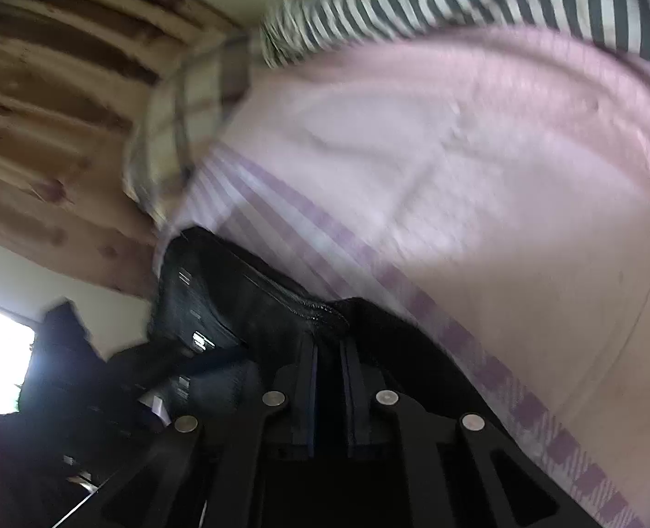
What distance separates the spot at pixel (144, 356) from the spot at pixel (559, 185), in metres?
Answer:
0.291 m
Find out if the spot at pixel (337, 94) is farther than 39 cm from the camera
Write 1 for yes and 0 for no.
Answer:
0
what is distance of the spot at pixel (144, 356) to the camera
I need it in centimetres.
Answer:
18.1 cm
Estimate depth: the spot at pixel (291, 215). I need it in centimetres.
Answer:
23.8 cm
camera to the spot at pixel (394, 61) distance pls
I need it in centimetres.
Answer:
21.0 cm
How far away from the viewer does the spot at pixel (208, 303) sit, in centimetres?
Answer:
21.6 cm
